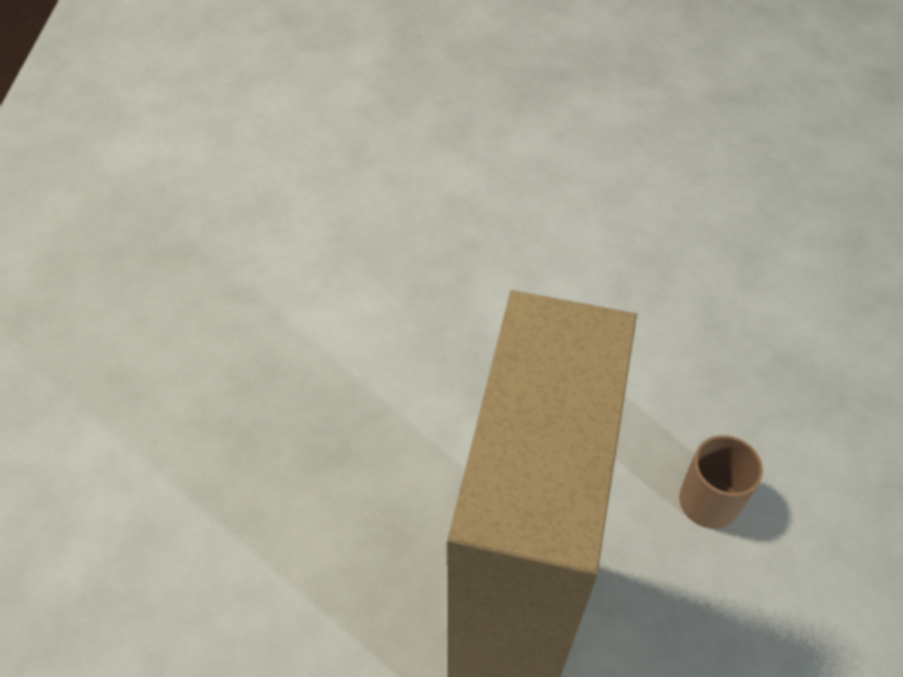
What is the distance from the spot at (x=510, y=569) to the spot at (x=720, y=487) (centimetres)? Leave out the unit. 29.8
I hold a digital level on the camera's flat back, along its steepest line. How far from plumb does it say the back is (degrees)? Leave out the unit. 55
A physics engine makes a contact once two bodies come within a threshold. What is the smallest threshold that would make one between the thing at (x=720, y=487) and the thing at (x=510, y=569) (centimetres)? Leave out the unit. 7.4
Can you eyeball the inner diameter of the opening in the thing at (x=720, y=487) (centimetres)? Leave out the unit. 3.4
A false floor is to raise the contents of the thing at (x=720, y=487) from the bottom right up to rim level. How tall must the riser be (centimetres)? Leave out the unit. 4.5
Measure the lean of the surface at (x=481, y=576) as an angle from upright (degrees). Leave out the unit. 0
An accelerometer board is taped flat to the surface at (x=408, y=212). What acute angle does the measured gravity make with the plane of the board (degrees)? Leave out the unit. 90
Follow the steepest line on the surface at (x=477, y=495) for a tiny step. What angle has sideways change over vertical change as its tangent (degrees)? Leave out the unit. 90
